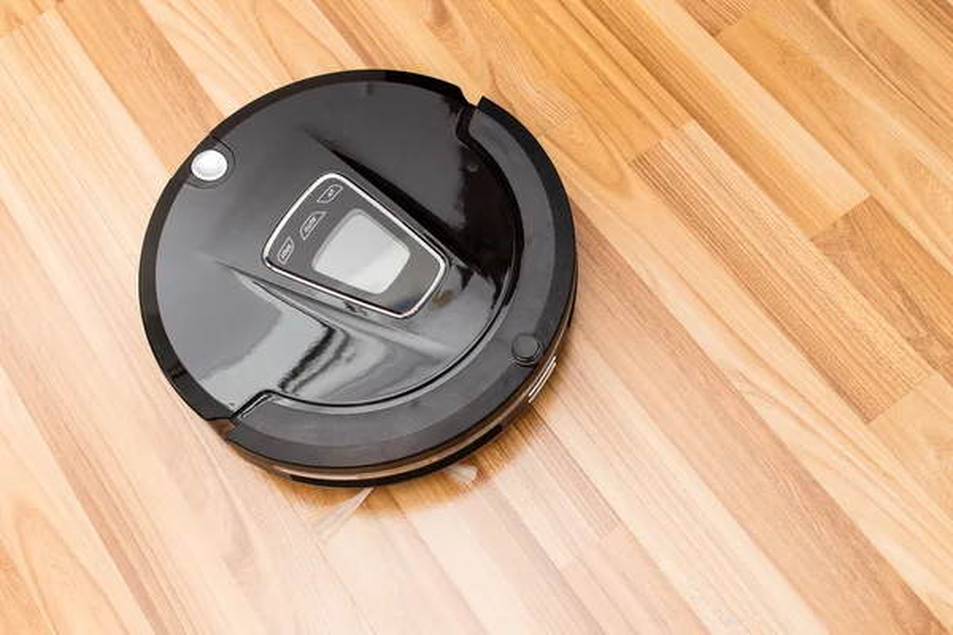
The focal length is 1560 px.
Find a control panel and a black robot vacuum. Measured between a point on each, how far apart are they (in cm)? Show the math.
Control panel: at (354, 250), depth: about 121.4 cm
Black robot vacuum: at (359, 277), depth: about 120.5 cm
Gap across the image: about 2.2 cm
Depth gap = 121.4 - 120.5 = 0.9 cm
Straight-line distance = sqrt(gap across the image^2 + depth gap^2) = sqrt(2.2^2 + 0.9^2) = 2.4 cm
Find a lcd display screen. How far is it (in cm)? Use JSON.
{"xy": [361, 254], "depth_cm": 121.2}
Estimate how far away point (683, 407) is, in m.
1.224
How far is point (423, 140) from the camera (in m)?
1.240
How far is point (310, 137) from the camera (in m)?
1.245
